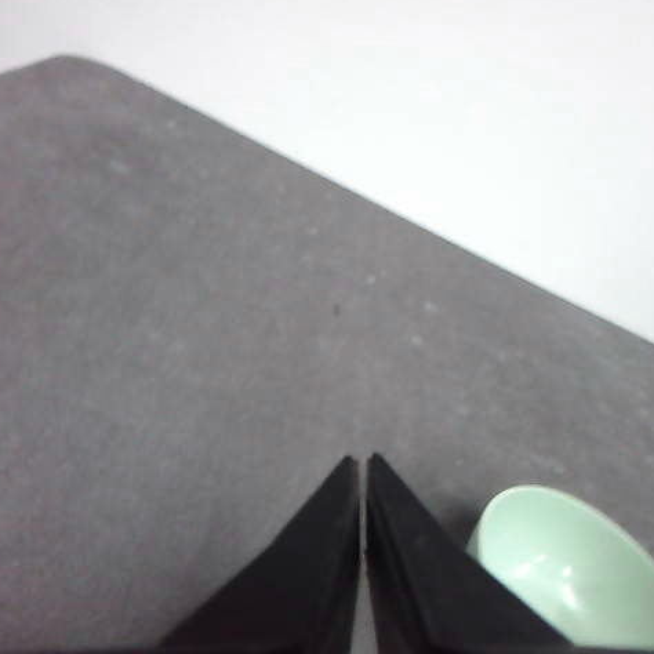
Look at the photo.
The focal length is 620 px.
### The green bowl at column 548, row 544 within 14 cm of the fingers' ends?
nope

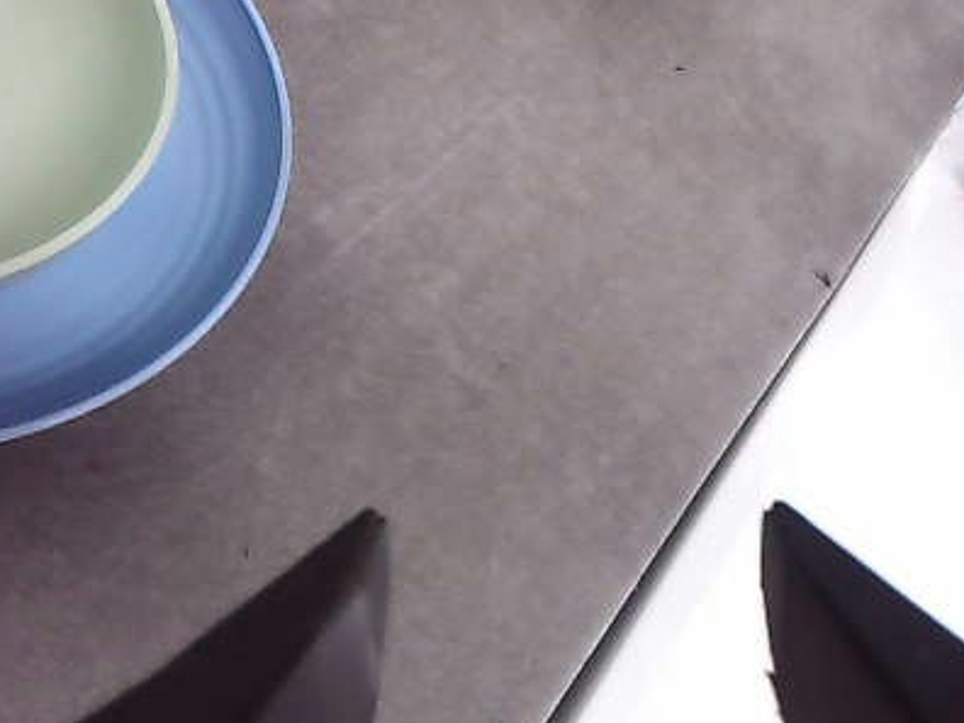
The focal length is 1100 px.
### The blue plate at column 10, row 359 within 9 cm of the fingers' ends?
nope

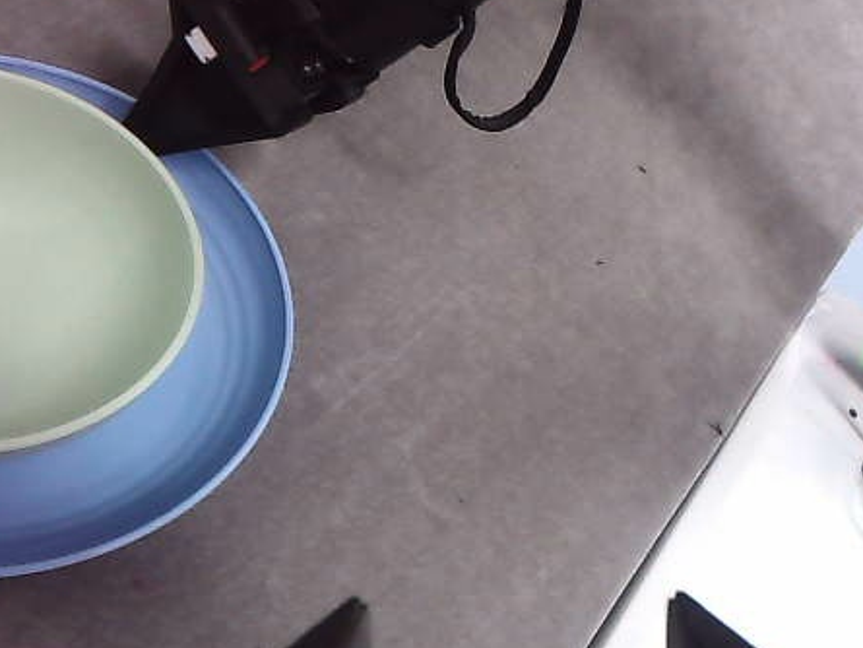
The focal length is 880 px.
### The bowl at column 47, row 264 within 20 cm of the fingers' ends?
nope

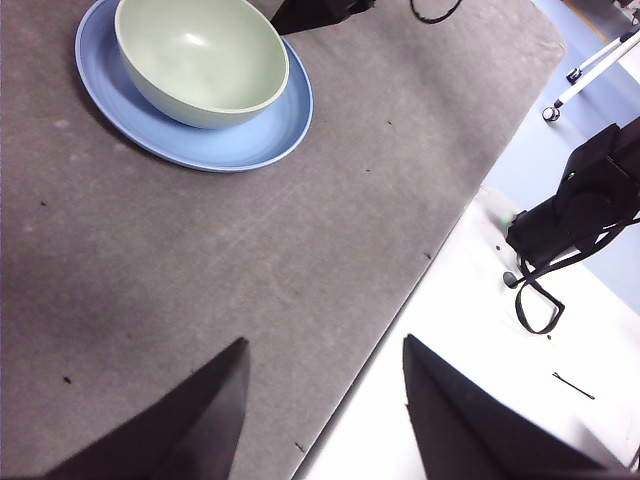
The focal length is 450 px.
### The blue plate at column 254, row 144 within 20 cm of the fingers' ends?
nope

